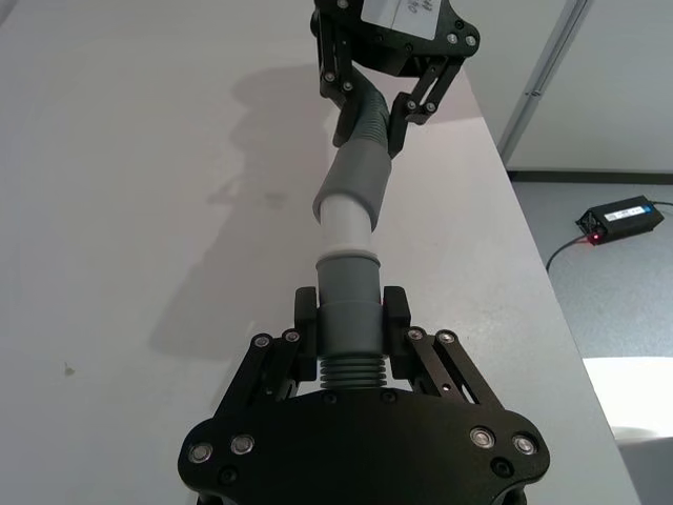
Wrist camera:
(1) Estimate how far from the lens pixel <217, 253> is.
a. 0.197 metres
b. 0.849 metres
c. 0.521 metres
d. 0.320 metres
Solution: d
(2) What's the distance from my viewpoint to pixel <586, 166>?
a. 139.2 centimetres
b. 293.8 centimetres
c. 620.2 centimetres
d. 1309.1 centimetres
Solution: a
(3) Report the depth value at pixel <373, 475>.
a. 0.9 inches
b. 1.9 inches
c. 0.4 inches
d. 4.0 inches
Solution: d
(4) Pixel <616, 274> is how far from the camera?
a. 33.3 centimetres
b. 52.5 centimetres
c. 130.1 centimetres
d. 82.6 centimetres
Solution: c
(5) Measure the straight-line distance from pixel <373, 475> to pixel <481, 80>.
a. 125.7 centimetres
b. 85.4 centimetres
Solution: a
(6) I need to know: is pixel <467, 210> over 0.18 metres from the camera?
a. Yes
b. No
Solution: a
